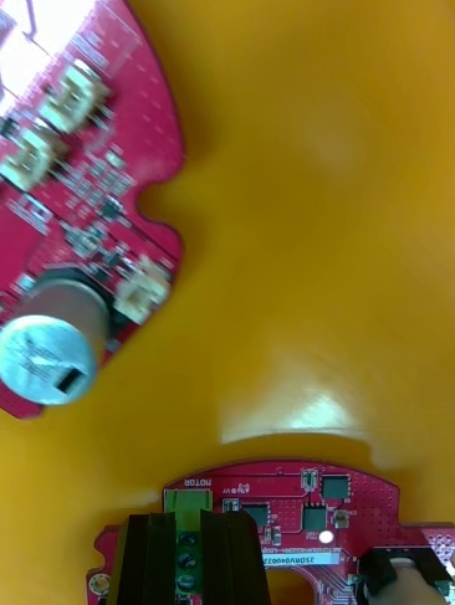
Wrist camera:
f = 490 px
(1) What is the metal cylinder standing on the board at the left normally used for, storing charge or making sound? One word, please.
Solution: Storage
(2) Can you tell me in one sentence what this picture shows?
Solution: Two red circuit boards lie on a shiny yellow-orange surface, with a dark gripper reaching in from the bottom edge.
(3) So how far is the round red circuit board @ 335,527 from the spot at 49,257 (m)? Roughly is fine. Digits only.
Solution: 0.09
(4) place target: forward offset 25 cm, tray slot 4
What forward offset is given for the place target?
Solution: The forward offset for the place target is 25 cm.
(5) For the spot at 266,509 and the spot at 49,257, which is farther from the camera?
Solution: spot at 266,509
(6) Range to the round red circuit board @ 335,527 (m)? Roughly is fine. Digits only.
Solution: 0.11
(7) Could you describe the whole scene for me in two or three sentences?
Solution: A glossy yellow-orange surface fills most of the view, with a bright reflection near the lower middle. One red circuit board with pale connectors and a silver cylinder is partly visible at the upper left, and another sits along the bottom edge. Dark gripper fingers are positioned around a green part of the lower board.
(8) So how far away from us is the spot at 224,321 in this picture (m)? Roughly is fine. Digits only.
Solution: 0.10
